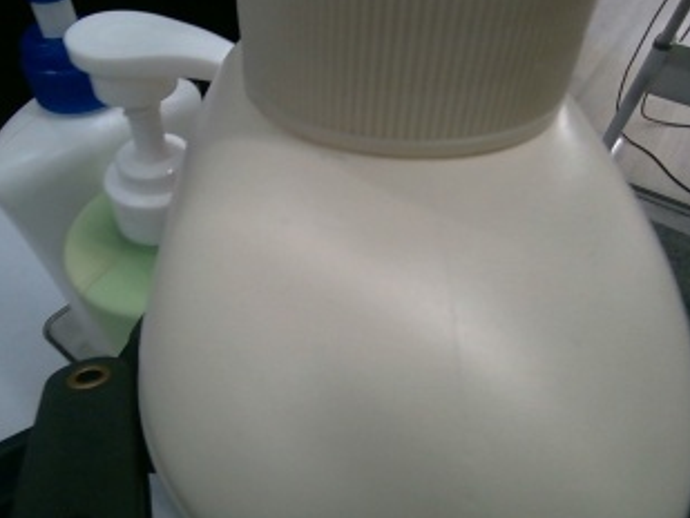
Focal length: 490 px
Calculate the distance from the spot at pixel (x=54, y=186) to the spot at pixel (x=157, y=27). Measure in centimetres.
9

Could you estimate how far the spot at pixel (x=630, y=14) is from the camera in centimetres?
227

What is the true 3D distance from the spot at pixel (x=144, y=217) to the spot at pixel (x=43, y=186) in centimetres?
6

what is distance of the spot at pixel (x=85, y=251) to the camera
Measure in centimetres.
16

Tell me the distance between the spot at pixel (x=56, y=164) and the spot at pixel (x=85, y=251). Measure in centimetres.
4

